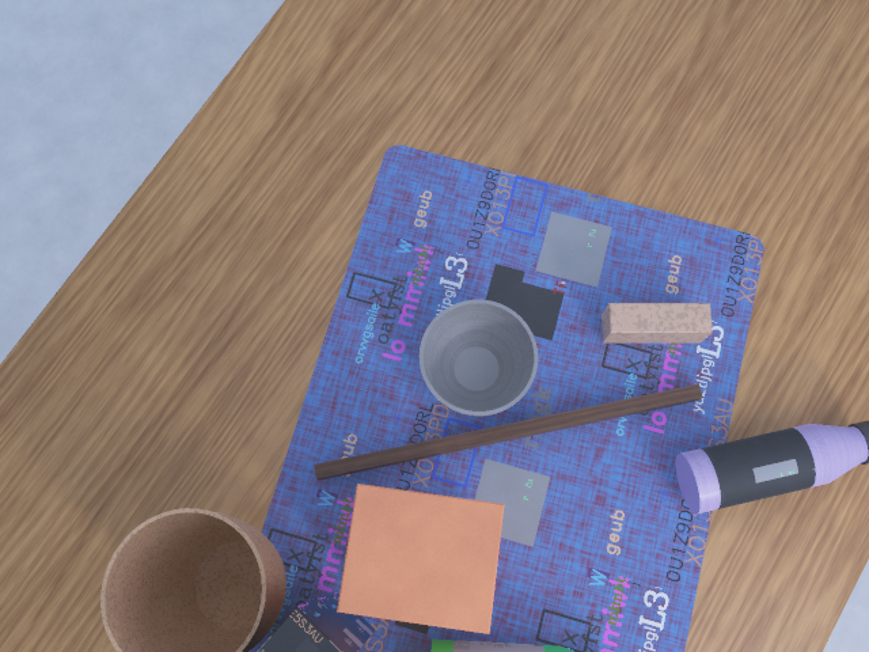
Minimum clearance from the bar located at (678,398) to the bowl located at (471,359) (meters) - 0.014m
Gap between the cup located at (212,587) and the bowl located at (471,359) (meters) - 0.150m
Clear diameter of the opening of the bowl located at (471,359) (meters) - 0.080m
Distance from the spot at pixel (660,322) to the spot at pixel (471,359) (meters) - 0.144m
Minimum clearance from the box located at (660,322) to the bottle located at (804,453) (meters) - 0.079m
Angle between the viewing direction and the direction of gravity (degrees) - 15°
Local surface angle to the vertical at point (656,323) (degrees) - 89°
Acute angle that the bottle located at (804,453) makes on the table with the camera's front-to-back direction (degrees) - 80°
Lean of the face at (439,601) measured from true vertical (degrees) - 90°
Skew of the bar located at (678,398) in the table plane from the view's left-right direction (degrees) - 12°
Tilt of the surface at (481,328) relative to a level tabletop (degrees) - 54°
